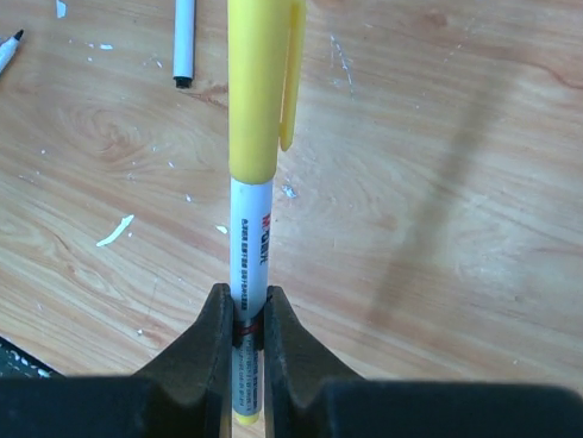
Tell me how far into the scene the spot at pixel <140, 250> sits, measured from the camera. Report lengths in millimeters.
approx. 265 millimeters
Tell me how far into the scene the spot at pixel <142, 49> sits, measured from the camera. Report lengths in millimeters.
approx. 252 millimeters
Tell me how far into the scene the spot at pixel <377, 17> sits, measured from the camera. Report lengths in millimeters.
approx. 213 millimeters
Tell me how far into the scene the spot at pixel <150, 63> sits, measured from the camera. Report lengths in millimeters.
approx. 251 millimeters
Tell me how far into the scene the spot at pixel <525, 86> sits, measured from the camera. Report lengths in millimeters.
approx. 198 millimeters
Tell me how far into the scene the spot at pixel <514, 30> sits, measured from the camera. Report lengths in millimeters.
approx. 197 millimeters
